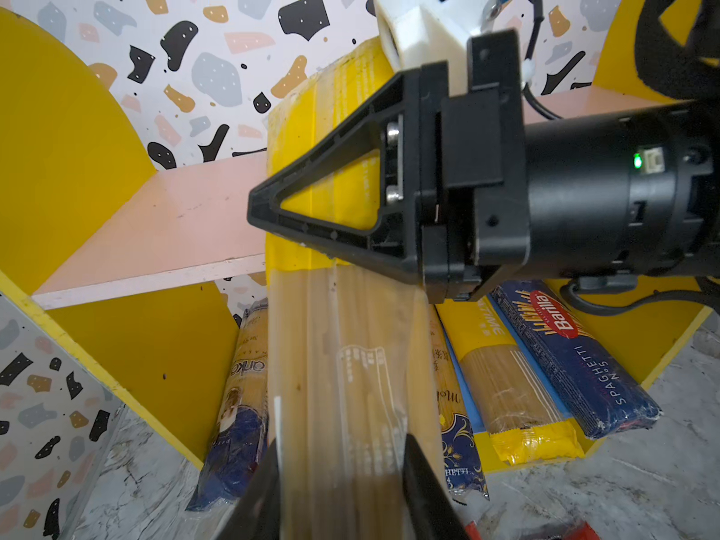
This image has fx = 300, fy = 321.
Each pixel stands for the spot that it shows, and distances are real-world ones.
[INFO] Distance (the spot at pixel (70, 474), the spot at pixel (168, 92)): 62.9cm
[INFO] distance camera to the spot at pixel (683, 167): 9.3cm
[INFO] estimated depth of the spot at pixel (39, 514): 44.7cm
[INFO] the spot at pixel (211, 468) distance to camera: 30.5cm
